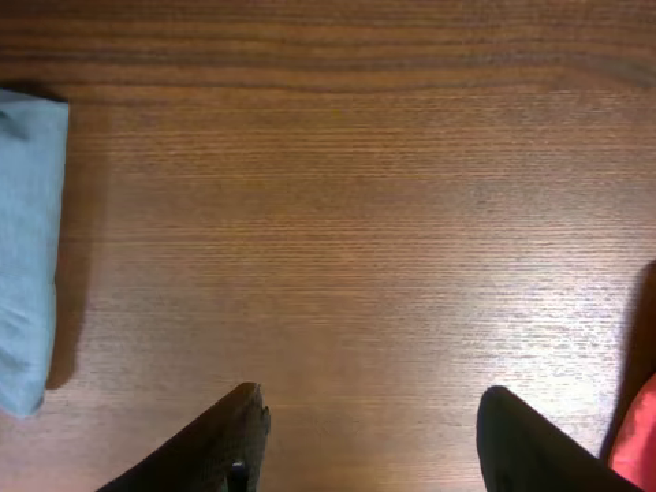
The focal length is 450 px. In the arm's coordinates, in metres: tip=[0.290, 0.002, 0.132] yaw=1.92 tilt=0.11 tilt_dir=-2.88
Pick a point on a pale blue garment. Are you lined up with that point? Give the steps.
Pale blue garment: at (2, 127)
Going straight down, the gripper lands at: (369, 227)
Offset right in the picture ≈ -0.165 m
Offset up in the picture ≈ 0.052 m
Picture right, in the arm's axes = (cos(yaw), sin(yaw)) = (cos(1.92), sin(1.92)) = (-0.342, 0.940)
Picture up, in the arm's axes = (-sin(yaw), cos(yaw)) = (-0.940, -0.342)
Move = offset right × picture right + offset up × picture up = -0.165 × (-0.342, 0.940) + 0.052 × (-0.940, -0.342) = (0.008, -0.173) m
Target = tip + move = (0.290, 0.002) + (0.008, -0.173) = (0.298, -0.171) m
Distance to move = √(0.008² + (-0.173)²) = 0.173 m
Lined up (within 0.02 m)? 0.173 ≥ 0.02, so no
